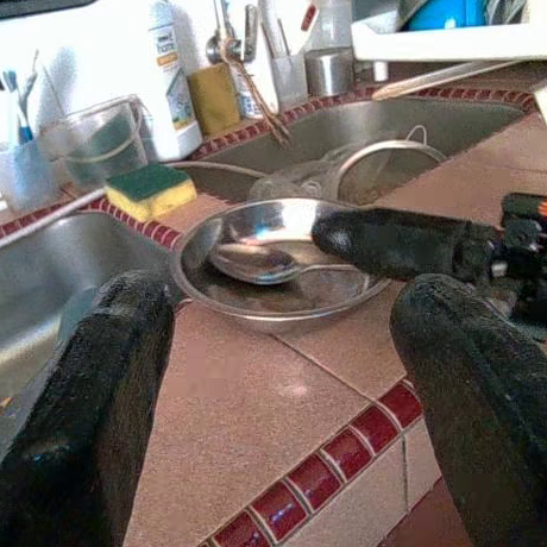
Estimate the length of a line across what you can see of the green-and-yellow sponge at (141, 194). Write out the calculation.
True size ~ 9.0 cm
Endpoints: (113, 204), (190, 178)
Size in pixels = sqrt((190 - 113)**2 + (204 - 178)**2) = 81 px
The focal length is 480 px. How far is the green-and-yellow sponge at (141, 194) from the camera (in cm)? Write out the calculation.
Depth = focal length * true size / size in pixels = 480 * 9.0 / 81 = 53.3 cm
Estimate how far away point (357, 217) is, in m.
0.247
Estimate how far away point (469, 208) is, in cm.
36.8
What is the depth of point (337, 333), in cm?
27.7
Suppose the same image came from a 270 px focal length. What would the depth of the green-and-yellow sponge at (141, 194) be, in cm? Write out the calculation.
Depth = focal length * true size / size in pixels = 270 * 9.0 / 81 = 30.0 cm
